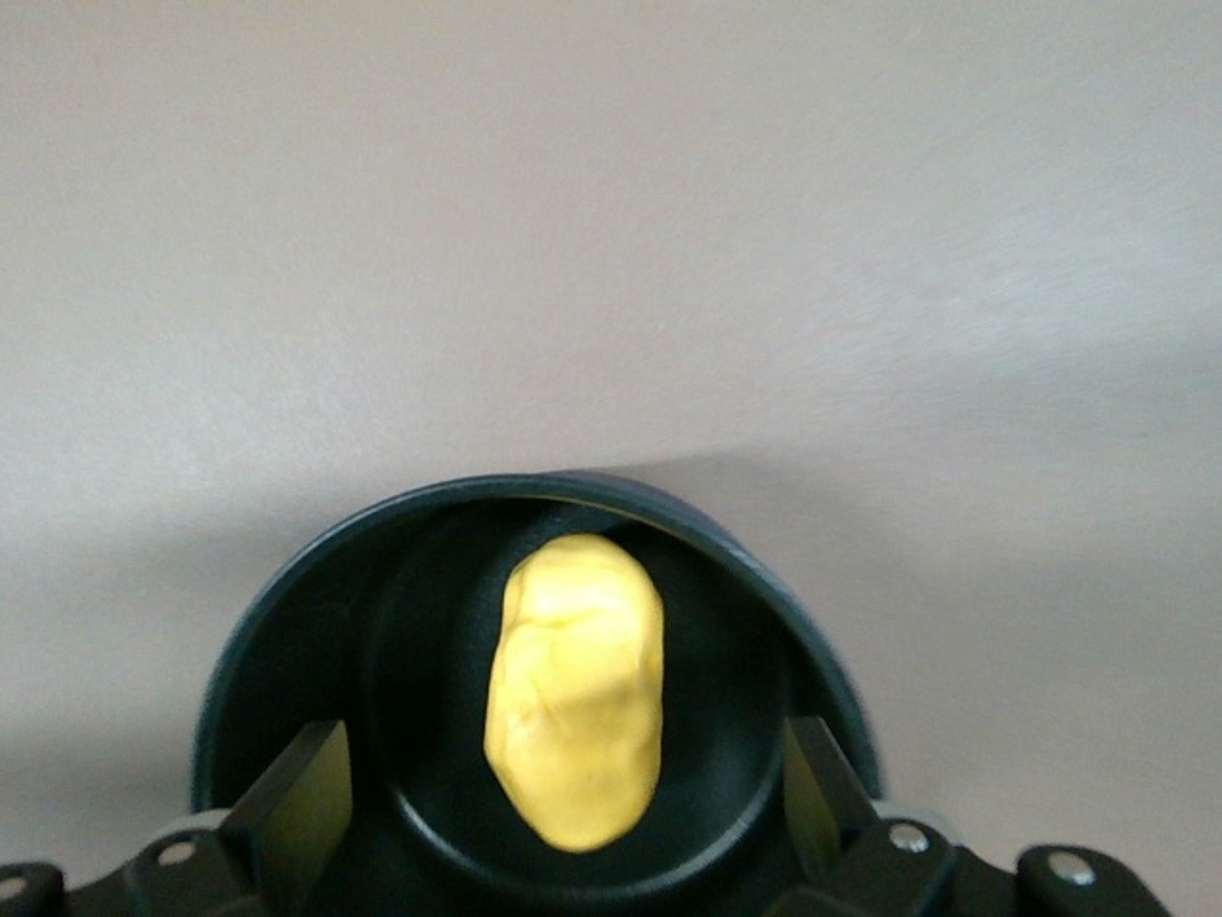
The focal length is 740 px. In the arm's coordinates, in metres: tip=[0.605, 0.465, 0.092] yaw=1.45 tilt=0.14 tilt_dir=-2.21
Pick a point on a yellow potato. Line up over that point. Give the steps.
Yellow potato: pixel (575, 690)
Going straight down, the gripper lands at: (593, 669)
Error right in the picture: about -0.004 m
Error up in the picture: about -0.007 m
Picture right, in the arm's axes = (cos(yaw), sin(yaw)) = (cos(1.45), sin(1.45)) = (0.121, 0.993)
Picture up, in the arm's axes = (-sin(yaw), cos(yaw)) = (-0.993, 0.121)
Move = error right * picture right + error up * picture up = -0.004 * (0.121, 0.993) + (-0.007) * (-0.993, 0.121) = (0.006, -0.005) m
Goal = tip + move = (0.605, 0.465) + (0.006, -0.005) = (0.611, 0.460) m
Distance to move = sqrt(0.006^2 + (-0.005)^2) = 0.008 m
Already lined up (within 0.02 m)? 0.008 < 0.02, so yes
